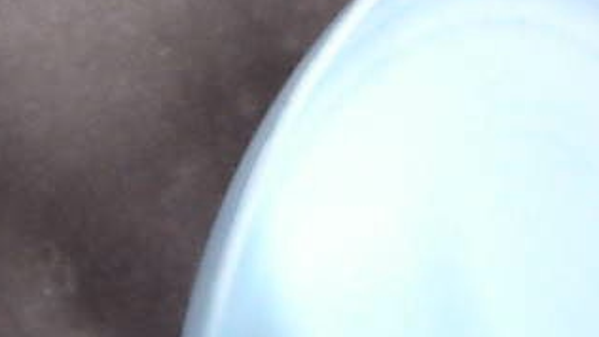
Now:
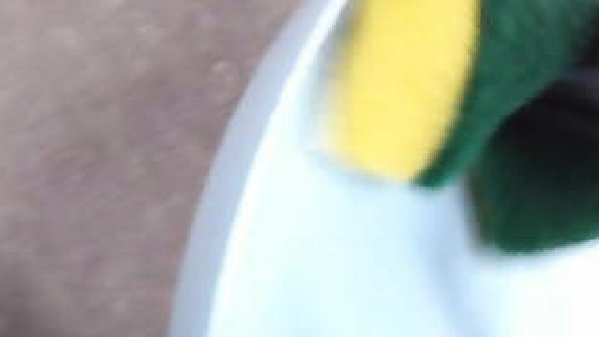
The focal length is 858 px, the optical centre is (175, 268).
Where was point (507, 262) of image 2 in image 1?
out of view
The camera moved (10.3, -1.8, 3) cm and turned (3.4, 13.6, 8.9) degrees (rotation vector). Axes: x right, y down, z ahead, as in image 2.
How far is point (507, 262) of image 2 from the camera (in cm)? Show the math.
Match in image 1: out of view, so can't triangulate
Depth ≈ 19.7 cm
